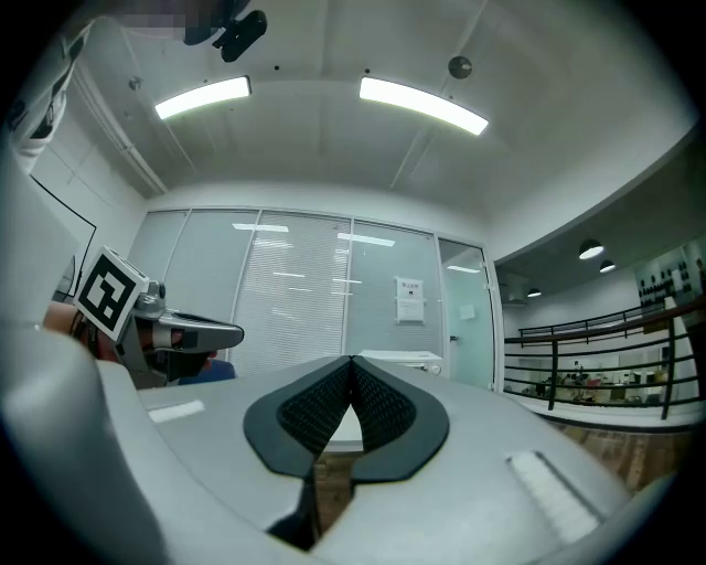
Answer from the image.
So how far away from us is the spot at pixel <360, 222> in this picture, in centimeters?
Approx. 187.3 centimeters.
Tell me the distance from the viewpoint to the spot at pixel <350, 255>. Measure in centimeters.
Approx. 172.9 centimeters.
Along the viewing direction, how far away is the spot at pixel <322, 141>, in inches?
Approx. 74.7 inches.
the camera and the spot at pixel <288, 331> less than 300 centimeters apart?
Yes.
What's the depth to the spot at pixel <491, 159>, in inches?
Approx. 71.4 inches.
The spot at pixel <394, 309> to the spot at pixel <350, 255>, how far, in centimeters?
Approx. 72.1 centimeters.
